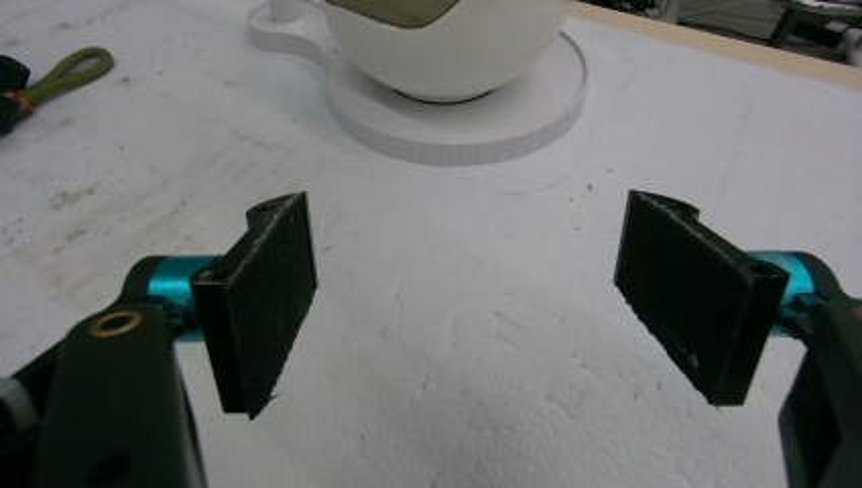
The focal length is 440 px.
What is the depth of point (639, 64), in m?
0.300
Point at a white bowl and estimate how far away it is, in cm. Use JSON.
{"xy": [448, 39], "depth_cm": 19.9}
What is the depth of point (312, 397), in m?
0.163
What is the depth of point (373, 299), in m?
0.188
